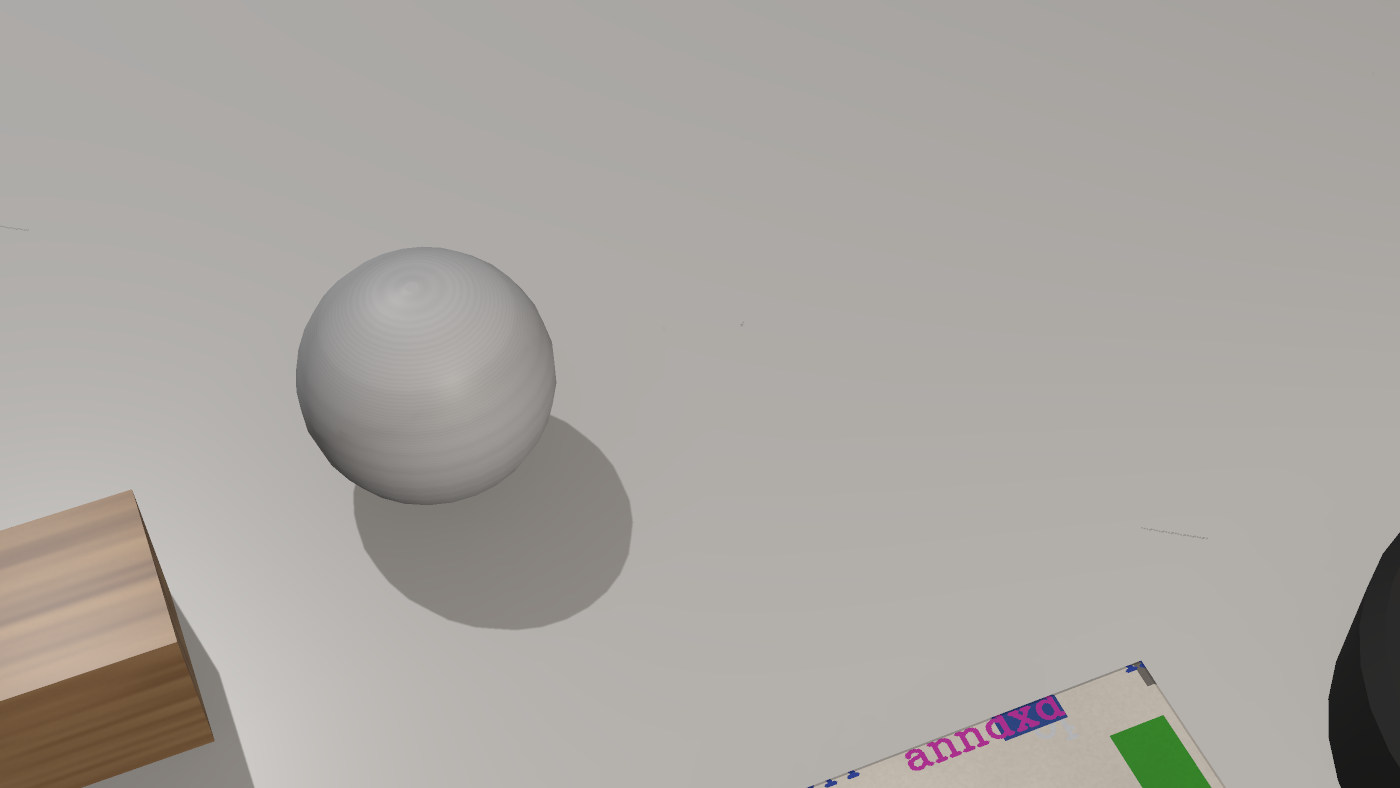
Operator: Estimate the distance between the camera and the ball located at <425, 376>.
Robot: 16.2 in
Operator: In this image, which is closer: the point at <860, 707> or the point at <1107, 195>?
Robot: The point at <860, 707>
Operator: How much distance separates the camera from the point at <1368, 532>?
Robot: 17.5 in
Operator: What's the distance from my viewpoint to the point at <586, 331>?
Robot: 19.1 in
